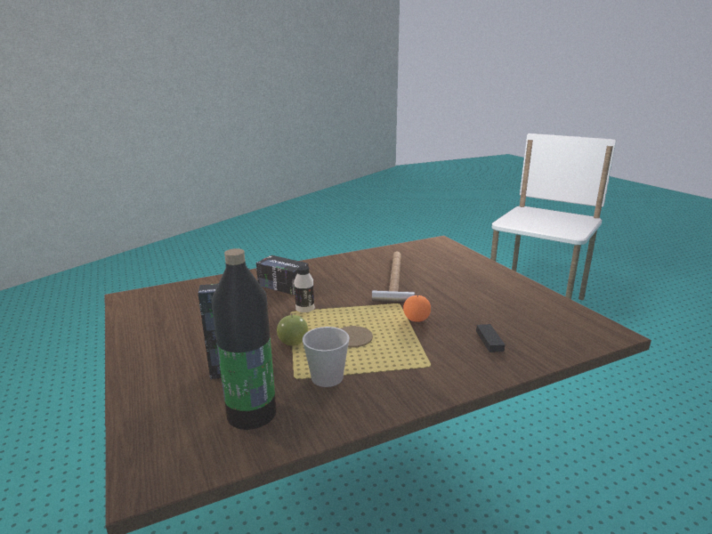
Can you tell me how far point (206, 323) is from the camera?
93.6cm

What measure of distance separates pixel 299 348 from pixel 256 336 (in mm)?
305

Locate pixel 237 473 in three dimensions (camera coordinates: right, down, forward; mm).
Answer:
(-183, 318, 759)

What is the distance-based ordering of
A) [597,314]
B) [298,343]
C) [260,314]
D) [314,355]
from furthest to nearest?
[597,314], [298,343], [314,355], [260,314]

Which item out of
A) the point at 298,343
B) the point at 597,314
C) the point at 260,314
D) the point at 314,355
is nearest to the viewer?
the point at 260,314

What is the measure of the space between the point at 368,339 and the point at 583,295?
195.6cm

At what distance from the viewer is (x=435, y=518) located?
4.589 ft

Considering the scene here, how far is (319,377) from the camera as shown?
3.108ft

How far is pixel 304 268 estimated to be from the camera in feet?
4.00

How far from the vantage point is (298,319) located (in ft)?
3.54

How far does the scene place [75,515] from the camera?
141.5 cm

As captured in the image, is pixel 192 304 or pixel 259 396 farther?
pixel 192 304

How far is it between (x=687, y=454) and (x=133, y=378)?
1707 millimetres

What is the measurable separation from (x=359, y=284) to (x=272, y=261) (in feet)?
0.83

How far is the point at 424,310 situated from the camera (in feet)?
3.82

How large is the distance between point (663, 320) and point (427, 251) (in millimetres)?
1557

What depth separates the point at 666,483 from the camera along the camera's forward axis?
150.8 cm

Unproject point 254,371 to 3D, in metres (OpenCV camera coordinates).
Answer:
(-0.166, 0.172, 0.811)

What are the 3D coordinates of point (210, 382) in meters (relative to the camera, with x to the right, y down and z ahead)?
(-0.289, 0.229, 0.976)

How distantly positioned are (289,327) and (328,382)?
171 mm

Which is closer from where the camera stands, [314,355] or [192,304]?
[314,355]

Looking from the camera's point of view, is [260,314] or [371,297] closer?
[260,314]

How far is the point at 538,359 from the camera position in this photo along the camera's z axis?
1.04 meters
